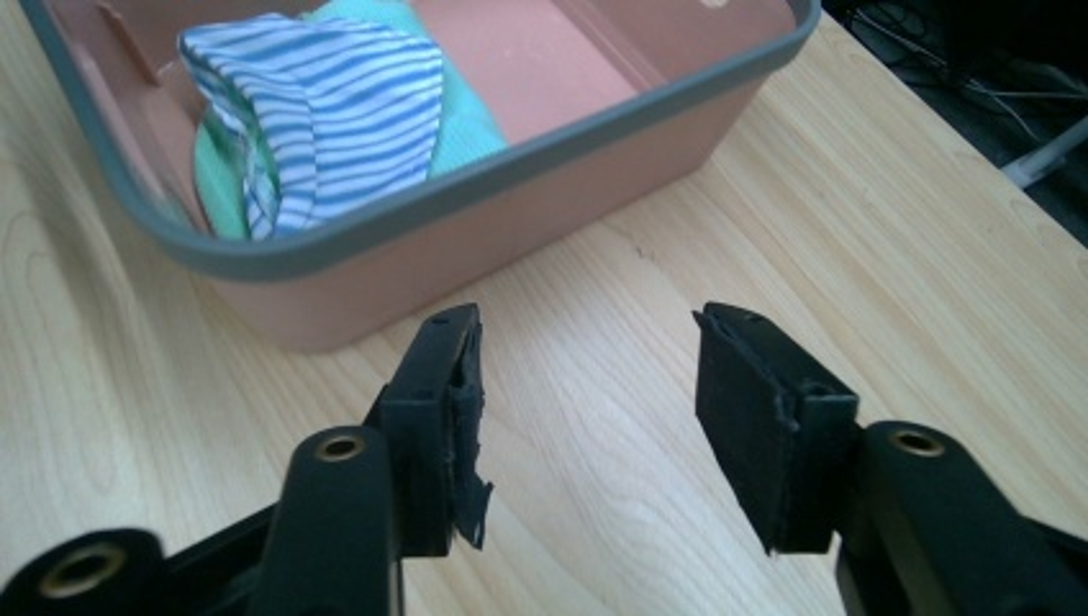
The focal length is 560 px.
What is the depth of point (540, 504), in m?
0.21
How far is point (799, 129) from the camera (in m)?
0.33
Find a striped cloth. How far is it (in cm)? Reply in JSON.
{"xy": [322, 88], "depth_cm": 24.7}
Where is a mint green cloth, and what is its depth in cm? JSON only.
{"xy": [470, 134], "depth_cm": 24.4}
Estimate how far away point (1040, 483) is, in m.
0.25
